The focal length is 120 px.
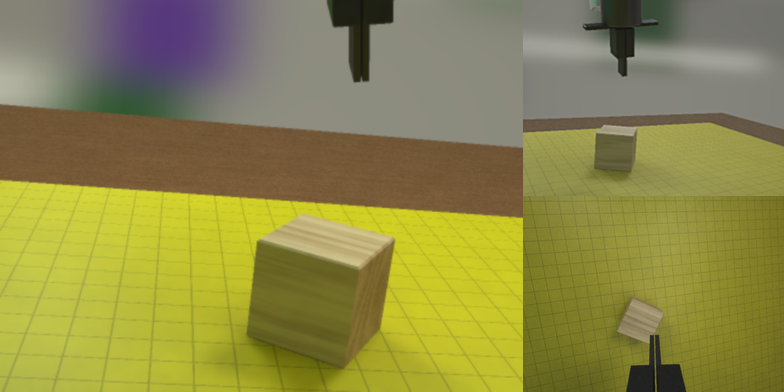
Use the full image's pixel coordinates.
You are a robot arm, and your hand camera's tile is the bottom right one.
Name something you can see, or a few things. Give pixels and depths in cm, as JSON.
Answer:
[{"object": "block", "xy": [640, 320], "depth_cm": 20.5}]

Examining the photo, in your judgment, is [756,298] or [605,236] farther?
[756,298]

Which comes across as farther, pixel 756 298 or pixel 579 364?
pixel 756 298

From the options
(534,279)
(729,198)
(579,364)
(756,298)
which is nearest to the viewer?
(534,279)

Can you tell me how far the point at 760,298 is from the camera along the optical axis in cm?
32.2

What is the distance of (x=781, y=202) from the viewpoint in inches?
12.36

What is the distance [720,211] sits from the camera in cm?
28.5

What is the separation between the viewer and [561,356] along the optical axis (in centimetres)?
24.3

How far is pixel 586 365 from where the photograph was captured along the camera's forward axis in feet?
0.828

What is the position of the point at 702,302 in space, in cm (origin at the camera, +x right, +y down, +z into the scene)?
(11.7, 2.1, 29.1)

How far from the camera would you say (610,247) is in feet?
0.807

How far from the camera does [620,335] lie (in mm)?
261

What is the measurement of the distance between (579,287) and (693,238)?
265 mm

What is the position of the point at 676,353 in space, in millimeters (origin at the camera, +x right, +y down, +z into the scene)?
(54, 139, 287)

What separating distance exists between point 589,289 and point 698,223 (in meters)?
0.277

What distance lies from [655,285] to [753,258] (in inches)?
10.35

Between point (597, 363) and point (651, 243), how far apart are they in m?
0.281

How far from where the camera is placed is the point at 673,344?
28.5cm
